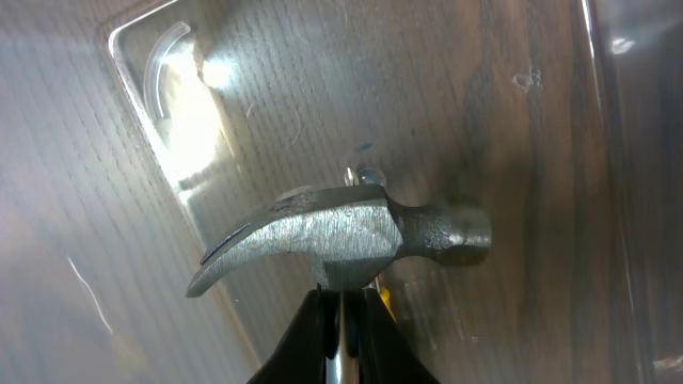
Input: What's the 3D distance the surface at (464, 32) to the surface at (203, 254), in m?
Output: 0.136 m.
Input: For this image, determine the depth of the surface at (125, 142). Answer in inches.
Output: 5.6 in.
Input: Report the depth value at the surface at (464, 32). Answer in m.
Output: 0.114 m.
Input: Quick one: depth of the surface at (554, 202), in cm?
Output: 12.6 cm.
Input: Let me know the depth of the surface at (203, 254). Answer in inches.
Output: 6.0 in.
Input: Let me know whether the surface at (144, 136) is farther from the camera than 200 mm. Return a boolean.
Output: False
